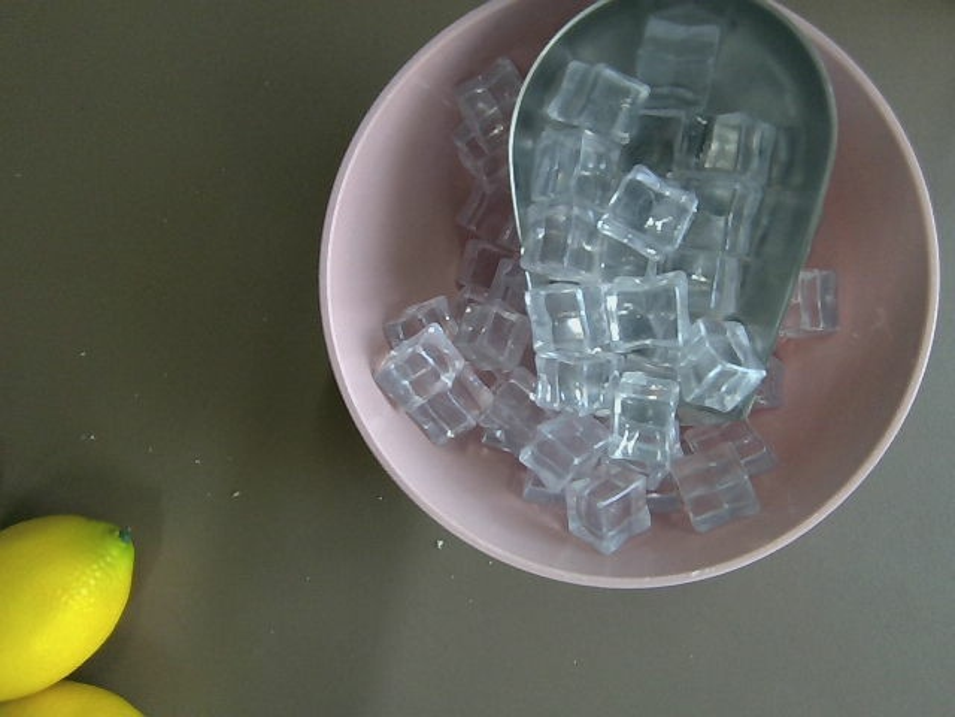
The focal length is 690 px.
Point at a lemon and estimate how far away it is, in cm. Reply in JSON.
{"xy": [64, 563], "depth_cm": 28.2}
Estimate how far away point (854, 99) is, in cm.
21.9
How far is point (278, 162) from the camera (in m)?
0.320
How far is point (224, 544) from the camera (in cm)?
32.6
